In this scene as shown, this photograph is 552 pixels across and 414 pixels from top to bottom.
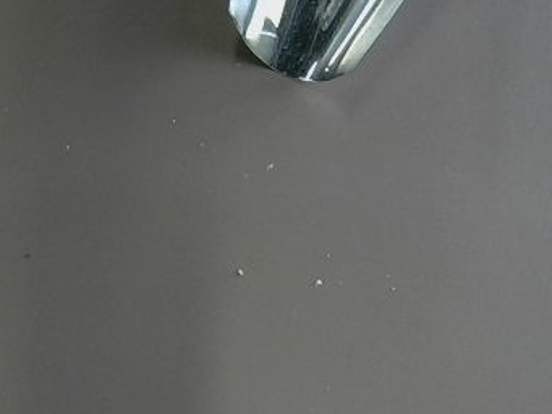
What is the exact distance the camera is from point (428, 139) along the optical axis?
14.58 inches

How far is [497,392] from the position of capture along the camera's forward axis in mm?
364

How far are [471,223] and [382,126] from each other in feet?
0.217

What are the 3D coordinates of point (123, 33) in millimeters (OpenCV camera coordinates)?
(-76, -87, 385)

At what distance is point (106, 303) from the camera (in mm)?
381

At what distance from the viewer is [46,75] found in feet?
1.270

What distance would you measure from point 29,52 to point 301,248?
0.551 feet

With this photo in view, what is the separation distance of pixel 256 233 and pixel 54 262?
10.1cm

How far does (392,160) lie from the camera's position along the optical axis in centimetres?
37.2

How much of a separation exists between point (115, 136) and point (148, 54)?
0.045m

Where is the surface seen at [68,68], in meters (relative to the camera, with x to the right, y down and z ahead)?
(-0.103, -0.069, 0.386)

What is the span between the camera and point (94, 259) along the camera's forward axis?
0.382 metres

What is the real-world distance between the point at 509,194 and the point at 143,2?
8.17 inches

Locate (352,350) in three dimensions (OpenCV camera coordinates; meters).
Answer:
(0.038, 0.071, 0.370)

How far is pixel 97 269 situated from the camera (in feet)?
1.252

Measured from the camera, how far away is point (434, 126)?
37.0 cm

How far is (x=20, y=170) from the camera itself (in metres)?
0.387

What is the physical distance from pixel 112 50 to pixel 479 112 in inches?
7.36
